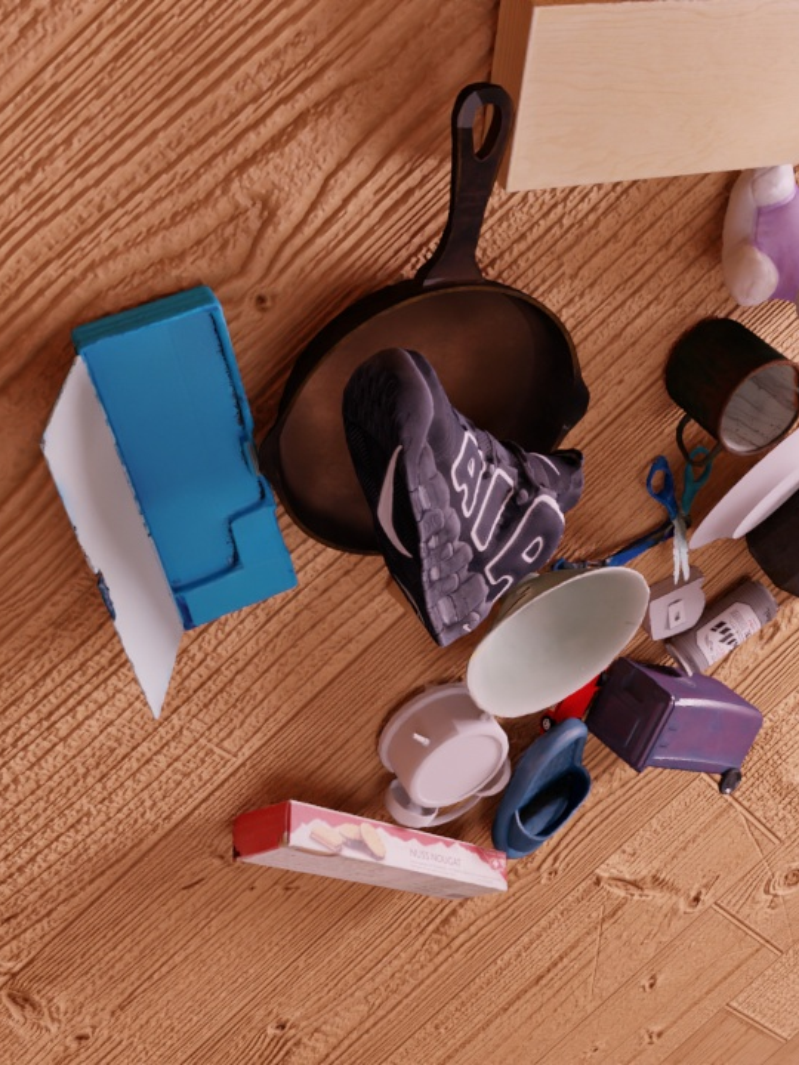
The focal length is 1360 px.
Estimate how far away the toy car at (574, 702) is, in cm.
124.4
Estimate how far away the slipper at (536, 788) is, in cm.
126.4
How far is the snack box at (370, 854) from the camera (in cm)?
119.3
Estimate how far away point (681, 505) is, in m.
1.16
